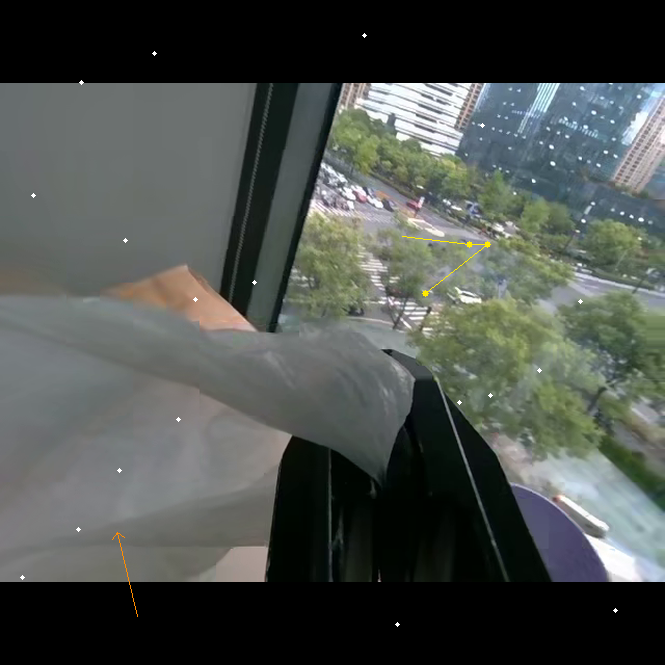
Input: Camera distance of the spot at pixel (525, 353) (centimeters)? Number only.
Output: 82
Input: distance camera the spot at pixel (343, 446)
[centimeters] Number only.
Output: 6
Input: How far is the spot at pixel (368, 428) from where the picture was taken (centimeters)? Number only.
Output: 6
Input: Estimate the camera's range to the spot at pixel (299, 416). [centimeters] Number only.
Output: 7
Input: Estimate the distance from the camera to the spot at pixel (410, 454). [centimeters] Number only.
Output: 6
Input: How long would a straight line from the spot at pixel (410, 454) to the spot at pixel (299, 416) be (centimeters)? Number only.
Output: 2
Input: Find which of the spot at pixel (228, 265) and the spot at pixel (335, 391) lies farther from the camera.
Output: spot at pixel (228, 265)
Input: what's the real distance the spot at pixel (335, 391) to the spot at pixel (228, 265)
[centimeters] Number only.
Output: 79
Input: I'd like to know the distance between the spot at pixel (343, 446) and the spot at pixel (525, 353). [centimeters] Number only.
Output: 86
